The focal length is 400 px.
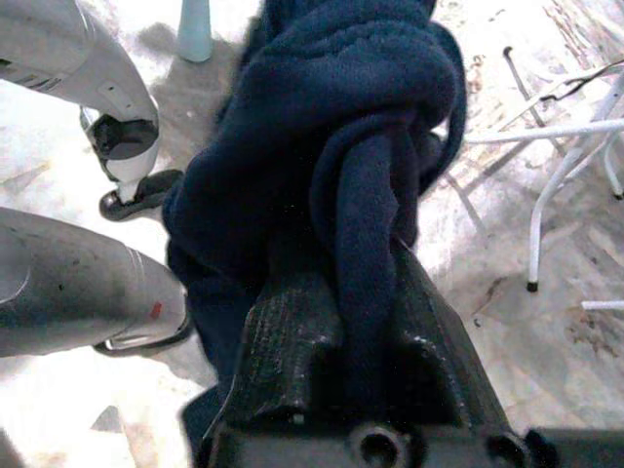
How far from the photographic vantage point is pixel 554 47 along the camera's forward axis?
4.188 feet

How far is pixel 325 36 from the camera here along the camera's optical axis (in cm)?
7.4

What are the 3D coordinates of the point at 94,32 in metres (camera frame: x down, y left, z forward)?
(-0.179, 0.196, 0.358)

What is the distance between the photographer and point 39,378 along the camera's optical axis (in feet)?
2.437

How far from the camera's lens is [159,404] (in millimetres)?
767

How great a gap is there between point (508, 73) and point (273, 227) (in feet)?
4.405

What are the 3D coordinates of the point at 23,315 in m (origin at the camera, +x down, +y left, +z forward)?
(0.048, 0.166, 0.230)

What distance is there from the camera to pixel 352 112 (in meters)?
0.068

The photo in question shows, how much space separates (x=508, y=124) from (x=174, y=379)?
1070mm

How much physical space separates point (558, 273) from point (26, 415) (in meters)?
1.225

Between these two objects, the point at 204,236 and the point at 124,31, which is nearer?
the point at 204,236

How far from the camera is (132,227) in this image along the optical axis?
856 mm

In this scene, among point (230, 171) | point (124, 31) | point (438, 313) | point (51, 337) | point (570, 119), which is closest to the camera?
point (438, 313)

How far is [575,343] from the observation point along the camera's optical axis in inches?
39.82

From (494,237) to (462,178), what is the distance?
17.1 cm

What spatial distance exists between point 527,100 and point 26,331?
1283 millimetres

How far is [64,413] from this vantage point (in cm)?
73.7

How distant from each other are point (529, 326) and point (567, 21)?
1038 millimetres

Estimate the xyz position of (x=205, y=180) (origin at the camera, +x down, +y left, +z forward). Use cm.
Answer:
(-1.1, 2.2, 8.4)

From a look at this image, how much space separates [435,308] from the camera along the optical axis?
0.201 feet

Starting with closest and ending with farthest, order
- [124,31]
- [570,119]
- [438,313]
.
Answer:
[438,313] < [124,31] < [570,119]

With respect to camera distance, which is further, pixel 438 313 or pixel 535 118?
pixel 535 118

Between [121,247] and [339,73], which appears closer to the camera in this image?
[339,73]
